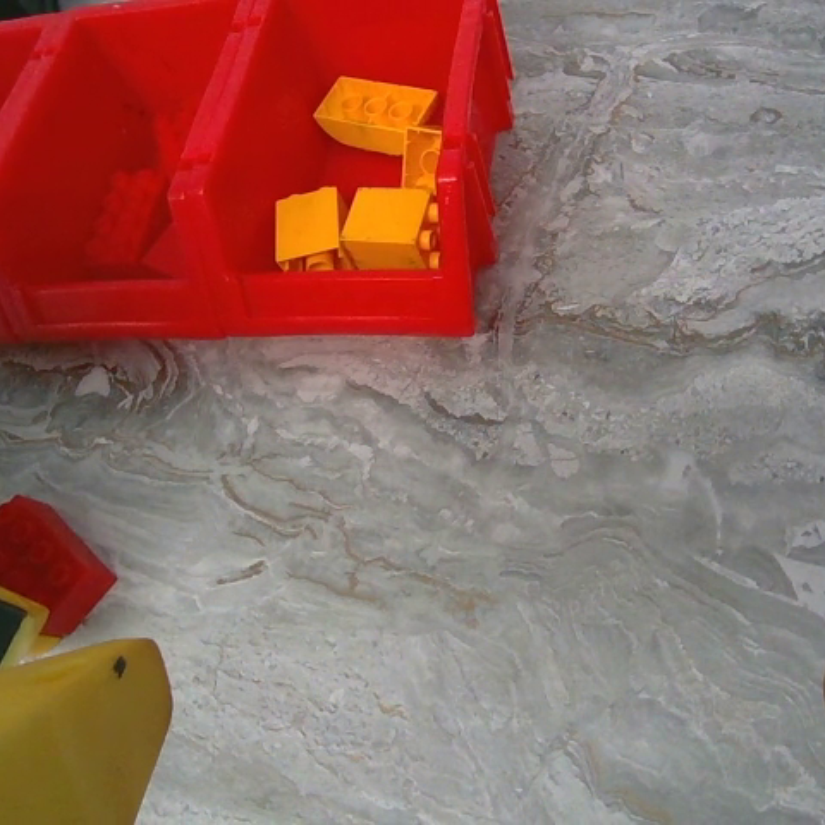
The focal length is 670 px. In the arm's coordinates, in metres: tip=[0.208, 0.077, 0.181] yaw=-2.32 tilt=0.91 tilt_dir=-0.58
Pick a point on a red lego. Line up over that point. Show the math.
Red lego: pixel (42, 557)
Where the gripper would land: (598, 710)
Offset right in the image ≈ -0.238 m
Offset up in the image ≈ 0.067 m
Image right, in the arm's axes = (cos(yaw), sin(yaw)) = (cos(-2.32), sin(-2.32)) = (-0.681, -0.732)
Image up, in the arm's axes = (-sin(yaw), cos(yaw)) = (0.732, -0.681)
Move = offset right × image right + offset up × image up = -0.238 × (-0.681, -0.732) + 0.067 × (0.732, -0.681) = (0.211, 0.129) m
New position = tip + move = (0.208, 0.077) + (0.211, 0.129) = (0.419, 0.206) m
Length of the move = √(0.211² + 0.129²) = 0.247 m
Lined up before the move (within 0.02 m)? 0.247 ≥ 0.02, so no
